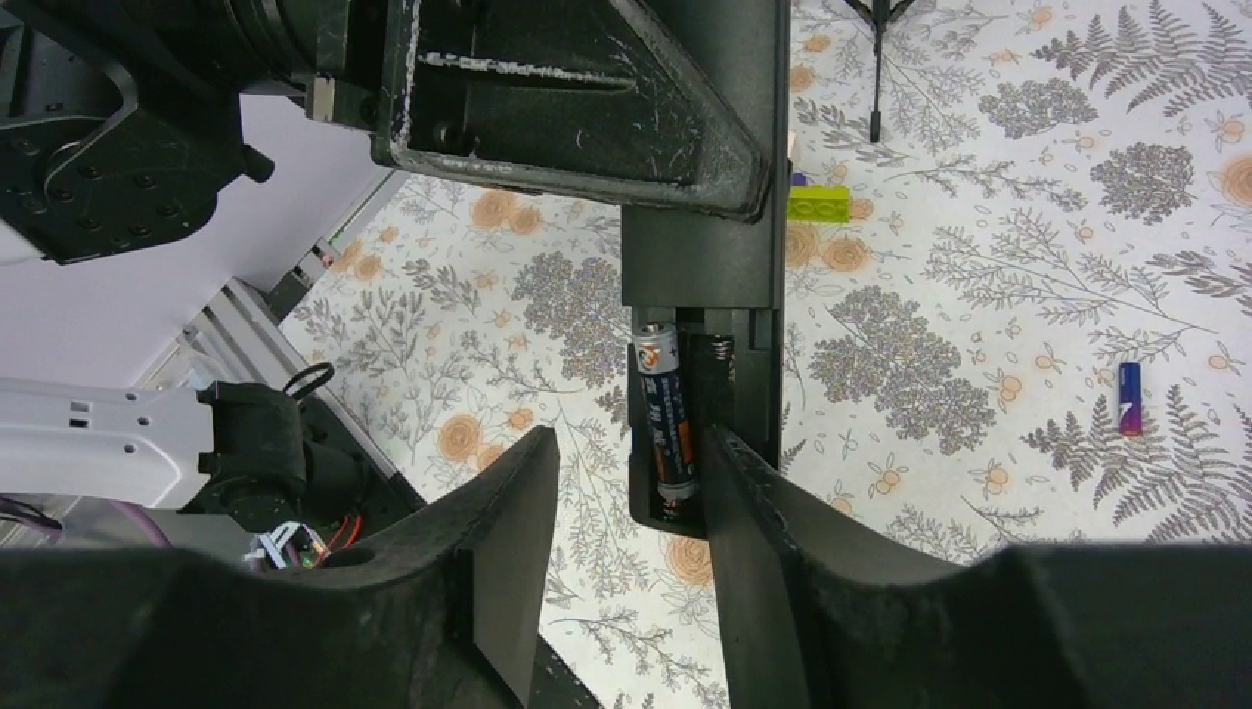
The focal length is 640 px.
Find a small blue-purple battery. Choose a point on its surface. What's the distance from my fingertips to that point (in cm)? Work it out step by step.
Where the fingertips would meet: at (628, 440), depth ≈ 14.9 cm
Small blue-purple battery: at (1128, 372), depth ≈ 37.8 cm
Ahead = object depth − fingertip depth = 37.8 − 14.9 = 22.9 cm
Right of the fingertips ≈ 29.8 cm
Down from the fingertips ≈ -1.2 cm
Straight-line distance = √(ahead² + right² + down²) = √(22.9² + 29.8² + (-1.2)²) = 37.6 cm
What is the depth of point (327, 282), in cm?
63.5
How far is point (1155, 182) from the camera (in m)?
0.42
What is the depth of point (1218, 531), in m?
0.34
